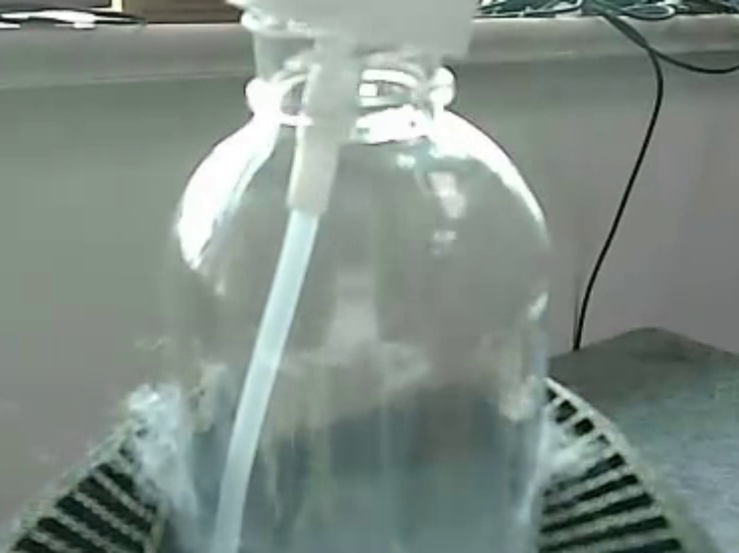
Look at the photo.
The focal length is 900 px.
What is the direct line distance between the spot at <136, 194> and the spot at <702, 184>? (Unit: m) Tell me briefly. Close to 0.509 m.
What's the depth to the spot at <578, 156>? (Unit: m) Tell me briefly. It's about 0.705 m away.
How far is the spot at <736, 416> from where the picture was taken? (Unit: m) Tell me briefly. Looks like 0.654 m.
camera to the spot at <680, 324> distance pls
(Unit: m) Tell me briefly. It's 0.815 m away.
